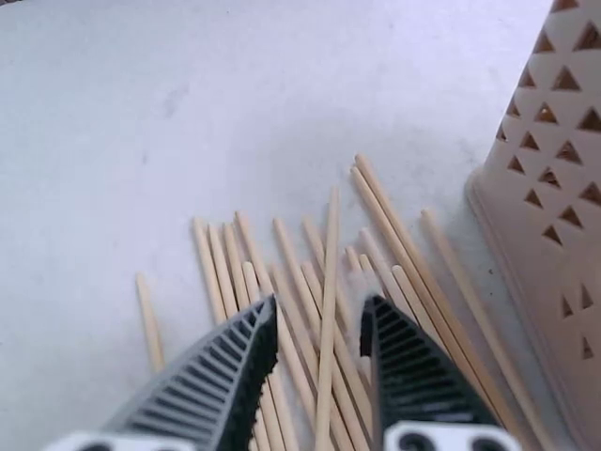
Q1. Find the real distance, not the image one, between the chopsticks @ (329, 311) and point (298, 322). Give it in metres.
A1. approximately 0.016 meters

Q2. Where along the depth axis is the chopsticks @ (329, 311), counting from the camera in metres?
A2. approximately 0.201 meters

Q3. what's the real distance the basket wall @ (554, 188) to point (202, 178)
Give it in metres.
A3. approximately 0.174 meters

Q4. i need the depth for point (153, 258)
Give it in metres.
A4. approximately 0.226 meters

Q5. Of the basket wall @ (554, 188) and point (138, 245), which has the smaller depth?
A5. the basket wall @ (554, 188)

